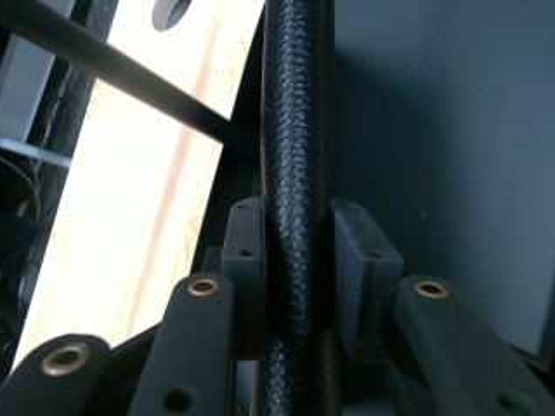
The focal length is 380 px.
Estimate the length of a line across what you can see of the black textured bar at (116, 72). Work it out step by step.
Real span ≈ 1.1 cm
Edges: (111, 83), (126, 56)
Span in the image = √((126 − 111)² + (83 − 56)²) = 31 px
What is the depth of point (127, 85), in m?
0.137
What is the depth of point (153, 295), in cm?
25.0
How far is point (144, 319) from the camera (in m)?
0.250
